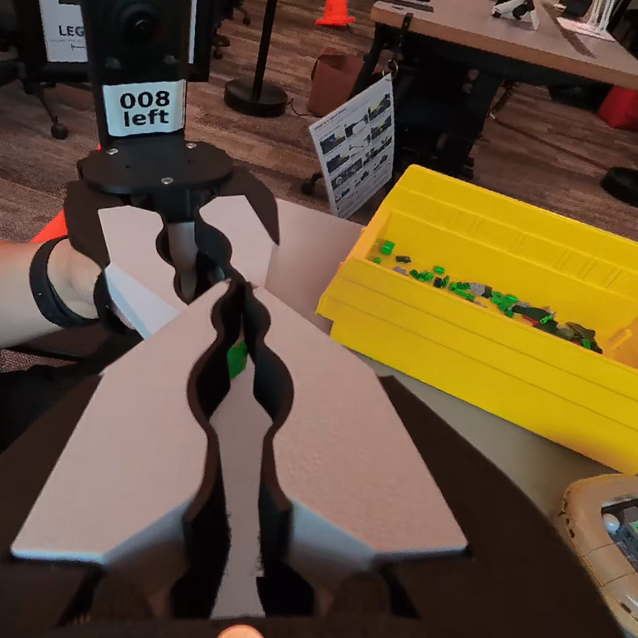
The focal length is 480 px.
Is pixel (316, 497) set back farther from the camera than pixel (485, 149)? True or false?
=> false
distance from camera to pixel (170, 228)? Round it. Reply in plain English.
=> About 9 in from the camera.
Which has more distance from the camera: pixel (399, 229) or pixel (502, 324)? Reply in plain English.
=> Pixel (399, 229) is further.
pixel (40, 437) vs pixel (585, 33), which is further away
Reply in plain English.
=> Pixel (585, 33) is farther.
